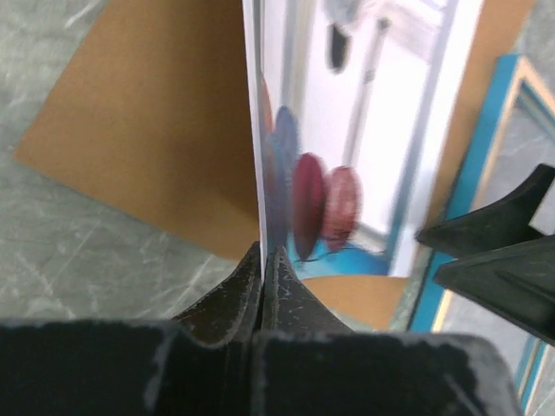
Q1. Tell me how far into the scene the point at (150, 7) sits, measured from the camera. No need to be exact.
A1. about 8 inches

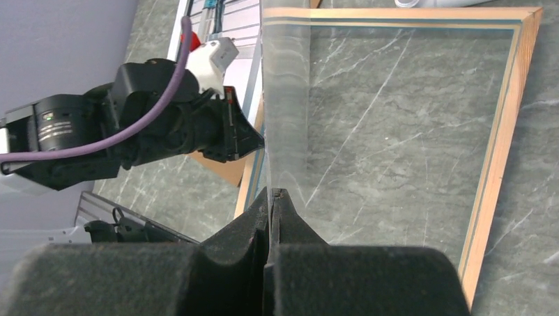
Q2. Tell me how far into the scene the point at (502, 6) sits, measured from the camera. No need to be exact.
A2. about 15 inches

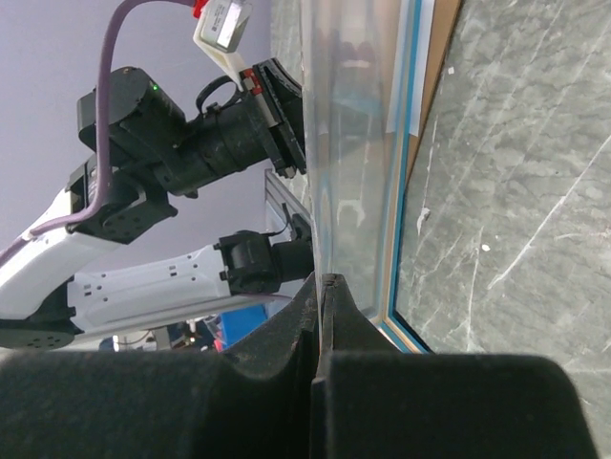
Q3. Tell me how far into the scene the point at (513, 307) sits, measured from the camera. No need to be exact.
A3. about 11 inches

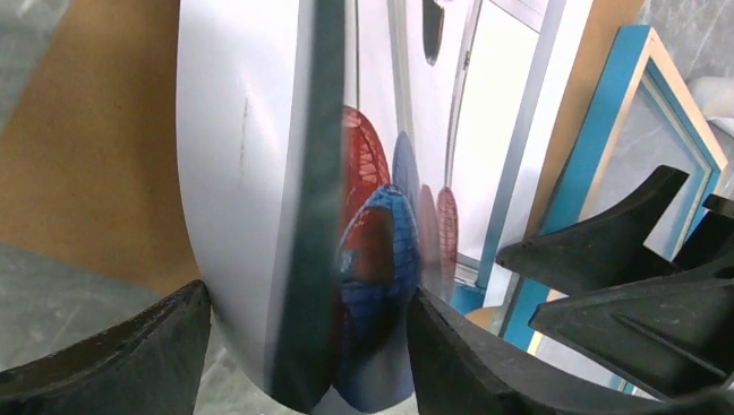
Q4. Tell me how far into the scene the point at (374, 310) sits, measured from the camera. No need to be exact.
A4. about 5 inches

